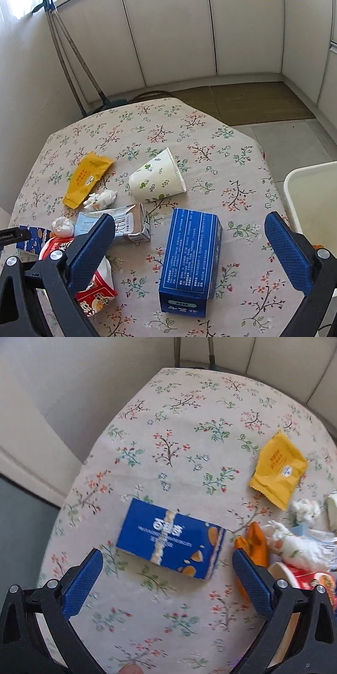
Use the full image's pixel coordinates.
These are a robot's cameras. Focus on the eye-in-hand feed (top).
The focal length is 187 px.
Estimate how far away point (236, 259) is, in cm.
21.7
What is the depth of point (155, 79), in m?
0.94
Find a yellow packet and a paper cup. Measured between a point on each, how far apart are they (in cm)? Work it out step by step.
Yellow packet: at (88, 179), depth ≈ 33.4 cm
Paper cup: at (157, 180), depth ≈ 27.8 cm
Offset across the image ≈ 15.5 cm
Depth offset = 33.4 - 27.8 = 5.6 cm
Distance = √(offset across the image² + depth offset²) = √(15.5² + 5.6²) = 16.5 cm
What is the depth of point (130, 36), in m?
0.73
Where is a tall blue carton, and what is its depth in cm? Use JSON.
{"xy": [191, 261], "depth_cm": 18.9}
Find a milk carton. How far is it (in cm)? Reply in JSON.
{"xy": [130, 226], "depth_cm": 23.5}
